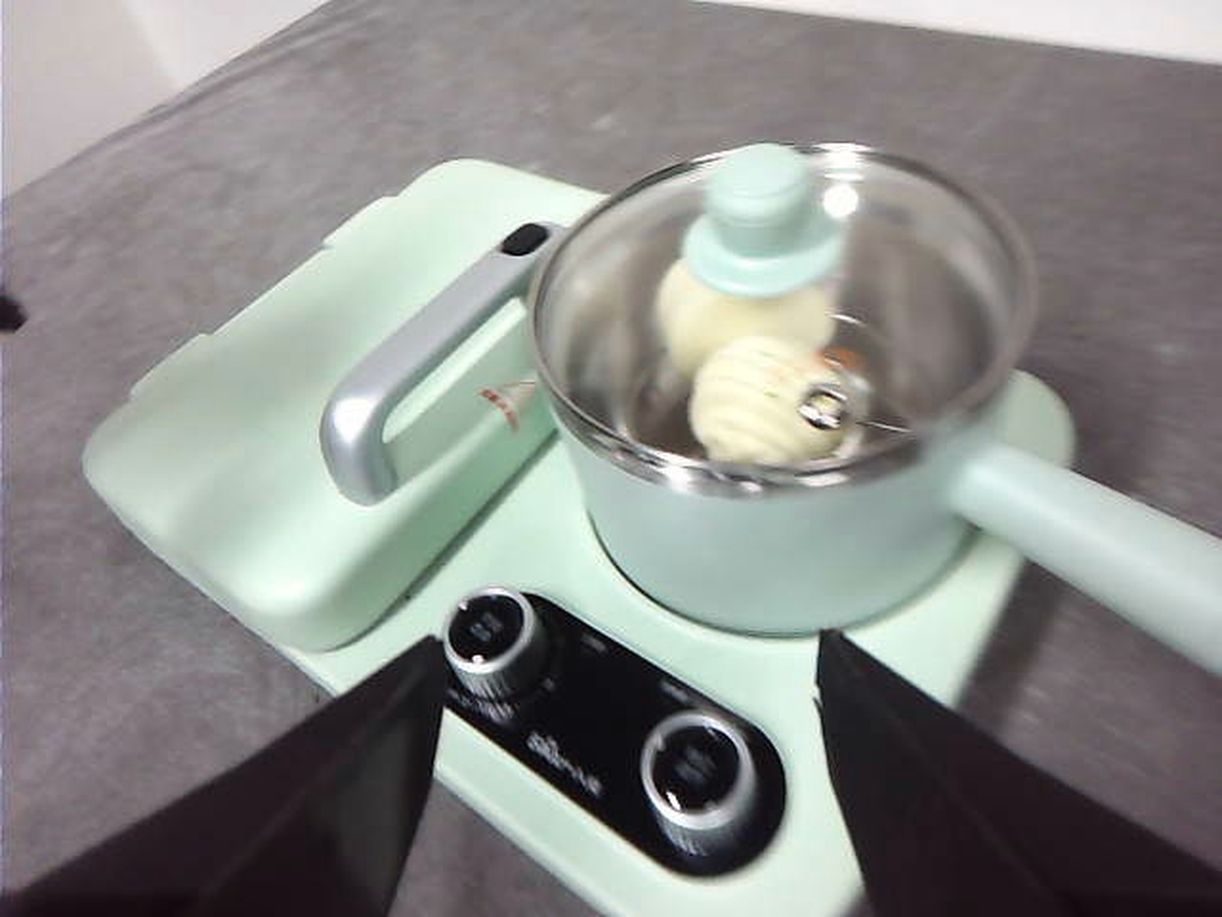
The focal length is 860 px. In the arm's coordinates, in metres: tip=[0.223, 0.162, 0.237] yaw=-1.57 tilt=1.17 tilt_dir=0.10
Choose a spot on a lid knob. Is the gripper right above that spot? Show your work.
Lid knob: pixel (764, 220)
Spot straight below the gripper: below the picture
Gap right in the picture ≈ 0.033 m
Gap up in the picture ≈ 0.156 m
Picture right, in the arm's axes = (cos(yaw), sin(yaw)) = (cos(-1.57), sin(-1.57)) = (0.001, -1.000)
Picture up, in the arm's axes = (-sin(yaw), cos(yaw)) = (1.000, 0.001)
Move = gap right × picture right + gap up × picture up = 0.033 × (0.001, -1.000) + 0.156 × (1.000, 0.001) = (0.156, -0.033) m
Target = tip + move = (0.223, 0.162) + (0.156, -0.033) = (0.379, 0.129) m
Length of the move = √(0.156² + (-0.033)²) = 0.159 m
Lined up (within 0.02 m)? 0.159 ≥ 0.02, so no
